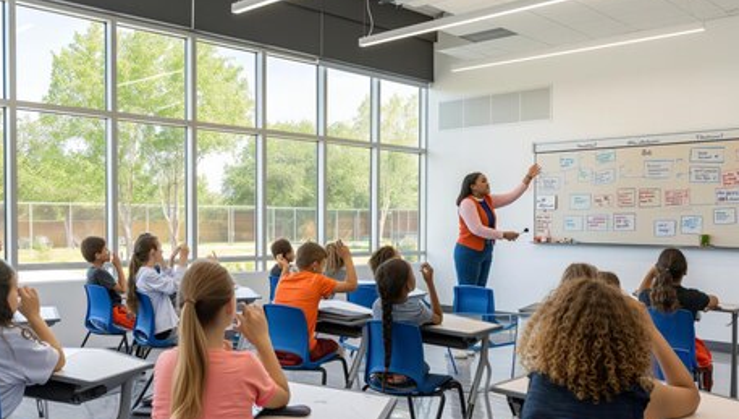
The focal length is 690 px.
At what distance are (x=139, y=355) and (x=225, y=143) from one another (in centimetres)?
281

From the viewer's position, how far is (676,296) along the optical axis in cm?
399

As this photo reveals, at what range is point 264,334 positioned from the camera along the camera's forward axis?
217 cm

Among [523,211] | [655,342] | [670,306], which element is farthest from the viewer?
[523,211]

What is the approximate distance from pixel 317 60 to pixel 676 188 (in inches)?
164

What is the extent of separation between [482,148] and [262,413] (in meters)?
7.12

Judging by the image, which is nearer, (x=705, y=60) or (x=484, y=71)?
(x=705, y=60)

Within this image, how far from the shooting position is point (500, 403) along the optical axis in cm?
472

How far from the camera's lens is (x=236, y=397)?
6.19 feet

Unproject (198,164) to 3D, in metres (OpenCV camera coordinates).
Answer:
(-1.76, -0.46, 7.26)

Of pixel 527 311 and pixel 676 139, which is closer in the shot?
pixel 527 311

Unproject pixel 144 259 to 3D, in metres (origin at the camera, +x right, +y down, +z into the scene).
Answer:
(-1.64, 0.37, 5.13)

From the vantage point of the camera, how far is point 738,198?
661 centimetres

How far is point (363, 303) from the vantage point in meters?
5.45

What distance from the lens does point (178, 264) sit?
6.29 meters

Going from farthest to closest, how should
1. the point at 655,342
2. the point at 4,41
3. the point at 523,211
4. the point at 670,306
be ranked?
the point at 523,211
the point at 4,41
the point at 670,306
the point at 655,342

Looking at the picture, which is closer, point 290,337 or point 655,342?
point 655,342

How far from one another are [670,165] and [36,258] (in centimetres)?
618

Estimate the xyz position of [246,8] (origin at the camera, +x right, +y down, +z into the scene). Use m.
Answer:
(-1.08, -1.77, 6.25)

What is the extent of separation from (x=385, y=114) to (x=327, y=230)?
5.81 ft

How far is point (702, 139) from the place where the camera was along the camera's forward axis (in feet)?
22.5

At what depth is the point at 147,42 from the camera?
6.83 meters

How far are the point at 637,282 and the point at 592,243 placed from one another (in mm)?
661
